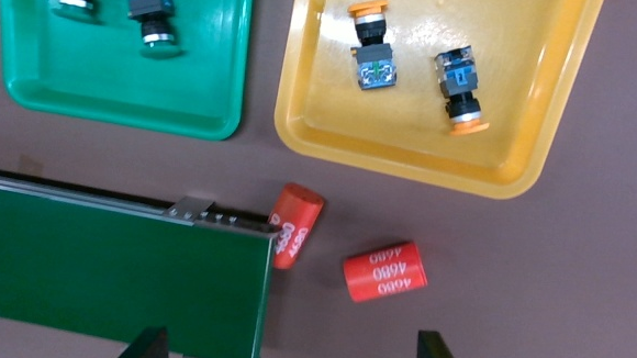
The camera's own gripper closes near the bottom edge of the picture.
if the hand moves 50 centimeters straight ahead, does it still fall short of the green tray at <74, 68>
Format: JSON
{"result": false}
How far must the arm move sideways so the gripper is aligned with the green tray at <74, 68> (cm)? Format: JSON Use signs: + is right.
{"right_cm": -25.5}
